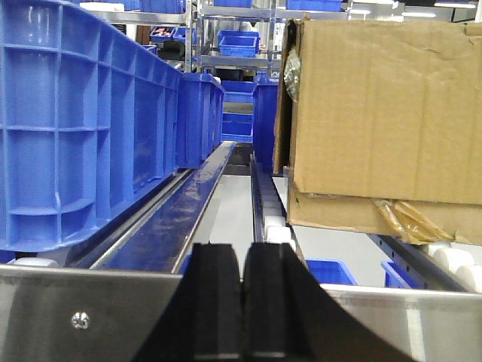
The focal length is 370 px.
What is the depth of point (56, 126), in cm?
25.1
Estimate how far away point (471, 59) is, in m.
0.32
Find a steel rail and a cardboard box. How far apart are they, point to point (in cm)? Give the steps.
Steel rail: at (83, 309), depth ≈ 20.6 cm
Cardboard box: at (376, 114), depth ≈ 32.5 cm
Difference across the image ≈ 24.0 cm
Depth difference = 32.5 − 20.6 = 11.9 cm
Straight-line distance = √(difference across the image² + depth difference²) = √(24.0² + 11.9²) = 26.8 cm
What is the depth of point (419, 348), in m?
0.21
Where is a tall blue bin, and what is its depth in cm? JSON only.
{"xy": [75, 121], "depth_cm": 26.4}
